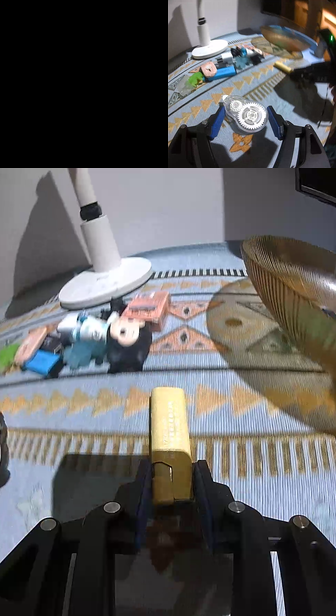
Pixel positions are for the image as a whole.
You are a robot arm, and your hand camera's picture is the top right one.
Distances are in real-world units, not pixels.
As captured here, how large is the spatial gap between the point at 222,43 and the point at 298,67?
0.303 m

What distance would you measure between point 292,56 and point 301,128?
0.300 metres

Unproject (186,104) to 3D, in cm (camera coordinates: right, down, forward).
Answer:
(-13.8, 4.3, 12.3)

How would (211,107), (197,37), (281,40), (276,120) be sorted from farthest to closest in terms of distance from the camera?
(197,37), (281,40), (211,107), (276,120)

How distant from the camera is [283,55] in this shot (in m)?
0.279

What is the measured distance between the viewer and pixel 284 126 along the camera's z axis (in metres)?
0.069

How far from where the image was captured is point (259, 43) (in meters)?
0.334

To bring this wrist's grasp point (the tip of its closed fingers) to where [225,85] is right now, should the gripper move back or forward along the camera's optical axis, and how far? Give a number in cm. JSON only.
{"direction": "forward", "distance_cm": 3.6}

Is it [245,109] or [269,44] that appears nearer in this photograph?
[245,109]

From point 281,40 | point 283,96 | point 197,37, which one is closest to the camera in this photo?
point 283,96

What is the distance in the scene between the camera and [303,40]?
12.85 inches

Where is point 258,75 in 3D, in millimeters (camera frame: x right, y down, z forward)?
(16, -20, 193)

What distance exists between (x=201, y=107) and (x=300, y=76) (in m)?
0.231

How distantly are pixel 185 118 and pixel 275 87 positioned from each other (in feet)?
0.674

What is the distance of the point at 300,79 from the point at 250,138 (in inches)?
7.78

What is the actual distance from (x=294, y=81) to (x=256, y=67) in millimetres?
113

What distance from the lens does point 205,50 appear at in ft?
0.777

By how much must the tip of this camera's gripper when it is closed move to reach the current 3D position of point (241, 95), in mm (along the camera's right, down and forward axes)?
(-10, -16, 25)

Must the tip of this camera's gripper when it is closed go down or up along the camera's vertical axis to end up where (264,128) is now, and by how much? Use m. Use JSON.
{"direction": "down", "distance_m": 0.035}

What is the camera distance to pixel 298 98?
0.159 m

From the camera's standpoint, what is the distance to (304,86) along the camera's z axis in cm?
18.5

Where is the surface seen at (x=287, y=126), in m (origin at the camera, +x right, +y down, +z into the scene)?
(0.037, 0.043, 0.066)

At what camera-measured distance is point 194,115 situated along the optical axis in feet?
0.368

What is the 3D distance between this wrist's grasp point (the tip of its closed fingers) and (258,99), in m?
0.033

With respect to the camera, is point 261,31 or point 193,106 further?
point 261,31

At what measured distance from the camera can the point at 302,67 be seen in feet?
0.605

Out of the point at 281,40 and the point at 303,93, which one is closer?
the point at 303,93
